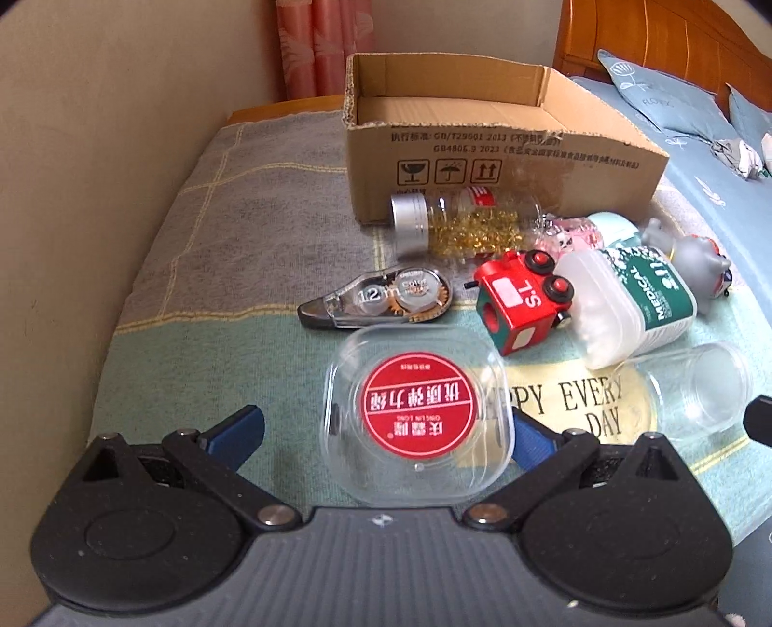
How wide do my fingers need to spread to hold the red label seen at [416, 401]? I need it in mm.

I'd estimate 44 millimetres.

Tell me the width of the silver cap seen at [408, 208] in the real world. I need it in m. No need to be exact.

It measures about 0.02 metres.

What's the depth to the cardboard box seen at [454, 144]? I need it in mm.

Close to 194 millimetres.

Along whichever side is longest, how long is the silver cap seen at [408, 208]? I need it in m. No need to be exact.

0.04 metres, roughly.

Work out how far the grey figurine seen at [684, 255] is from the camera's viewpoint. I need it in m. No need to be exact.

Roughly 0.18 metres from the viewpoint.

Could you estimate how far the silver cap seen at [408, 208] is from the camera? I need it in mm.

Maybe 198 millimetres.

